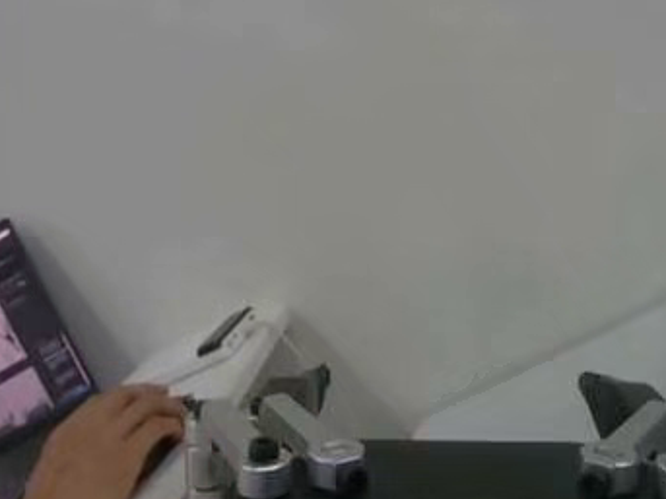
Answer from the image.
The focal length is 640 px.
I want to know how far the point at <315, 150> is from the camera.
28 in.
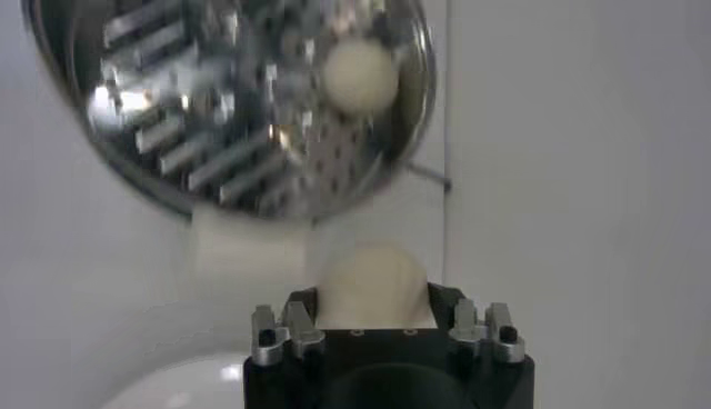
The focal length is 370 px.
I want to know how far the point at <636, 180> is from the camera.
13 in.
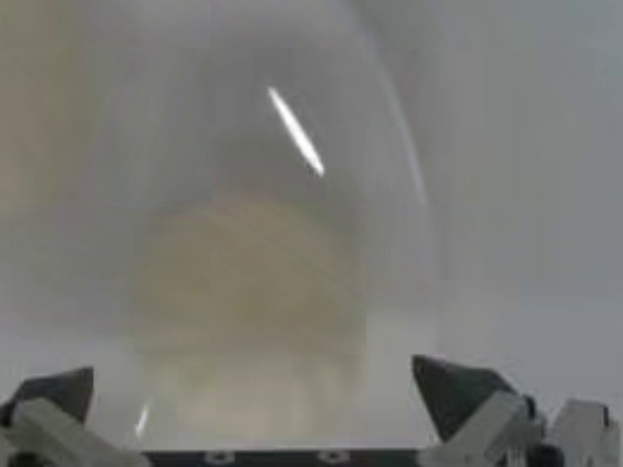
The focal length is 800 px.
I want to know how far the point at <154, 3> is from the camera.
10 in.
